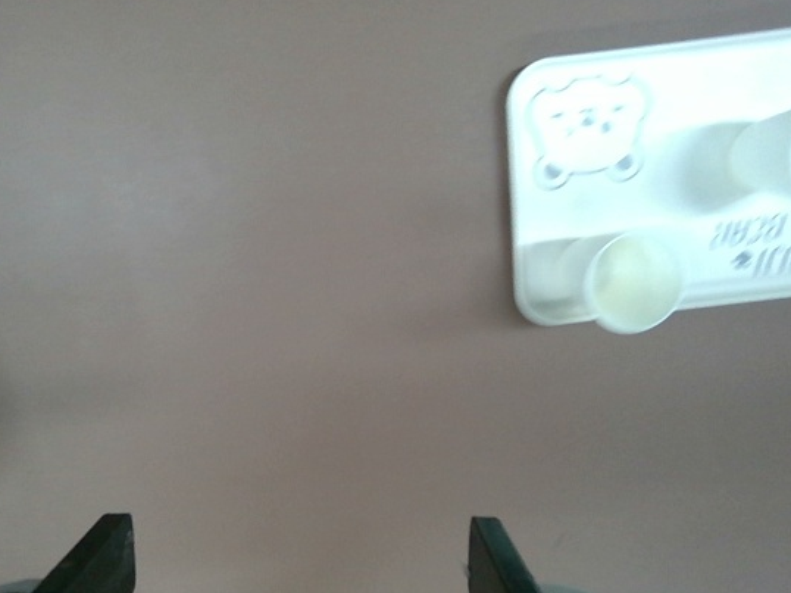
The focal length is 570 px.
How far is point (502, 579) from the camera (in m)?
0.118
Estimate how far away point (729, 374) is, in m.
0.533
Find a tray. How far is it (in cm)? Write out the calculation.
Pixel: (685, 62)
Endpoints: (653, 46), (664, 319)
Size in the image = √((664 - 653)² + (319 - 46)²) = 273 px
Real size ≈ 22.7 cm
Distance = focal length × real size / size in the image = 570 × 22.7 / 273 = 47.4 cm
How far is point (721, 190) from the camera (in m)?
0.492
